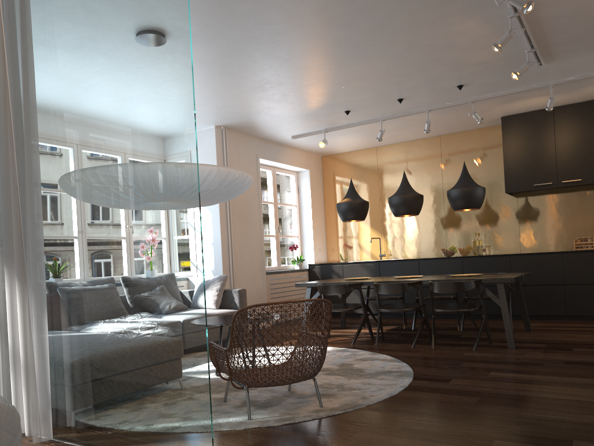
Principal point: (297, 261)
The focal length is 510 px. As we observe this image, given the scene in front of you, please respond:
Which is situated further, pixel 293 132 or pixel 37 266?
pixel 293 132

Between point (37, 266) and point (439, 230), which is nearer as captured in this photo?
point (37, 266)

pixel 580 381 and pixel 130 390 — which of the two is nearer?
pixel 130 390

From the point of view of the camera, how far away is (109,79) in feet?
8.53

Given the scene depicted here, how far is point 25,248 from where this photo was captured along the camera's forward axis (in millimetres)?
2887

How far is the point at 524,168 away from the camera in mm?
6952

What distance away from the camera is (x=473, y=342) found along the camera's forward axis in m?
5.34

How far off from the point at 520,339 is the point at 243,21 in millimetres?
4093

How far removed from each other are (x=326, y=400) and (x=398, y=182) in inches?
223

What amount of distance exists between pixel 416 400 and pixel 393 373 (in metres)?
0.78

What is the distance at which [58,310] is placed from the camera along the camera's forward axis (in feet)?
9.48

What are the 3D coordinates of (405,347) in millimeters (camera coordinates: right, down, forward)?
(1120, 884, 5284)

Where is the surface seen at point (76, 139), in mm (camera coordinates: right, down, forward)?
(-1186, -658, 2756)

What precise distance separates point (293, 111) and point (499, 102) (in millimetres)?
2570

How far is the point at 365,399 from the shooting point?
341cm

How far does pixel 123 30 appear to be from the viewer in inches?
99.7

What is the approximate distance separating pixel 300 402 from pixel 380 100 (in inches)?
157

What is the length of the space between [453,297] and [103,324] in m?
4.62

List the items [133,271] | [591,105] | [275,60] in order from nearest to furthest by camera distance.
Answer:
[133,271] < [275,60] < [591,105]

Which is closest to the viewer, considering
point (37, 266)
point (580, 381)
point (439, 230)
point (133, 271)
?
point (133, 271)

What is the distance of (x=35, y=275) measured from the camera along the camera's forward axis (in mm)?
2780

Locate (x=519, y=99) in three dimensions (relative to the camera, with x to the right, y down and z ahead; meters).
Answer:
(2.74, -2.00, 6.31)

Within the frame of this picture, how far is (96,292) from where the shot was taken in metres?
2.70
